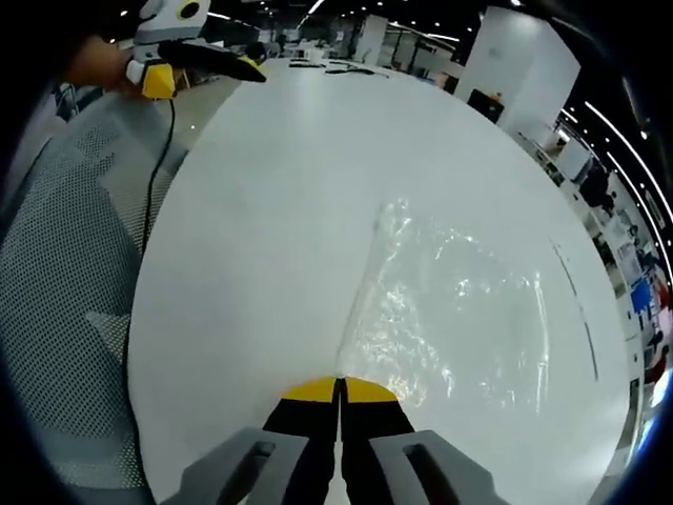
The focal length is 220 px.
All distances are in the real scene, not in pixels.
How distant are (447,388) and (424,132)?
424mm

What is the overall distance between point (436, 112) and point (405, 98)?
0.104m

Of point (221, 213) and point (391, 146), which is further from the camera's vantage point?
point (391, 146)

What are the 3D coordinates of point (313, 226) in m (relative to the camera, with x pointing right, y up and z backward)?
(-0.019, 0.036, -0.177)

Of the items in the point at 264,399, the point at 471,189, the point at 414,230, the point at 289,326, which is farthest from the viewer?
the point at 471,189

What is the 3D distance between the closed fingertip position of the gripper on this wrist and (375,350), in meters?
0.015

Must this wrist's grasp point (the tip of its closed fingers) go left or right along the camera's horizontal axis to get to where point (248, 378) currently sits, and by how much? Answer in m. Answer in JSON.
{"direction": "left", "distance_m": 0.064}

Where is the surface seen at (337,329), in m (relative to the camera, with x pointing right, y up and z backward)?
(0.000, -0.038, -0.138)

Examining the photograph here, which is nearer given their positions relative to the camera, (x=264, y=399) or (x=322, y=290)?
(x=264, y=399)

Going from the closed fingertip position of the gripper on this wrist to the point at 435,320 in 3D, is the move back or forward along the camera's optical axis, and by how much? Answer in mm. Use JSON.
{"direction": "forward", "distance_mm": 24}

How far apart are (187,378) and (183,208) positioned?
0.495 feet

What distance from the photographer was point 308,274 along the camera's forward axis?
0.155 m

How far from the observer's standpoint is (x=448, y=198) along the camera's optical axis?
23.5 cm

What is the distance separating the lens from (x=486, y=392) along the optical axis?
12.5cm

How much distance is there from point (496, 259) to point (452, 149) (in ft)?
0.826

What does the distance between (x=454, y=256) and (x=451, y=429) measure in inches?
5.88

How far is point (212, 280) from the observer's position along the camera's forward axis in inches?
5.51

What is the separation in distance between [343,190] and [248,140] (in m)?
0.157

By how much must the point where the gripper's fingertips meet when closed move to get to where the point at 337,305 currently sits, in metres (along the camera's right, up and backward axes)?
(-0.012, 0.032, -0.019)

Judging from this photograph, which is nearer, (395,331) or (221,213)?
(395,331)

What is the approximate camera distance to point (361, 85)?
0.498 metres

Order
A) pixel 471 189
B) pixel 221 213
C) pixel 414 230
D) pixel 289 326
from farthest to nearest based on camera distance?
1. pixel 471 189
2. pixel 414 230
3. pixel 221 213
4. pixel 289 326

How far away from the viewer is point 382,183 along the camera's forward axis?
0.223m

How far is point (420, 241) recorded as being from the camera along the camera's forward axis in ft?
0.617

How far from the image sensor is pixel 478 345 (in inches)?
5.72

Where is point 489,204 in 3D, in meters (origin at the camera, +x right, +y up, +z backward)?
(0.216, 0.094, -0.253)

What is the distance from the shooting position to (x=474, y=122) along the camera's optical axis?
0.571 metres
